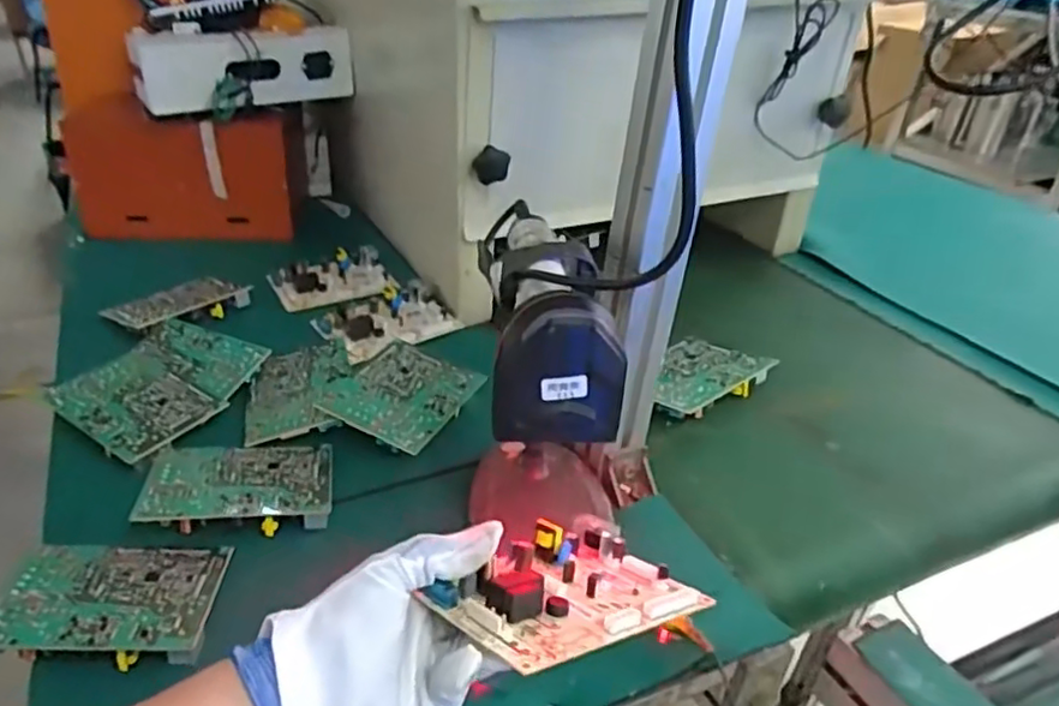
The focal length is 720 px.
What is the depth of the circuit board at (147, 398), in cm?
64.0
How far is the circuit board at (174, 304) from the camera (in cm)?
80.4
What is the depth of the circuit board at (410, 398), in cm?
64.6
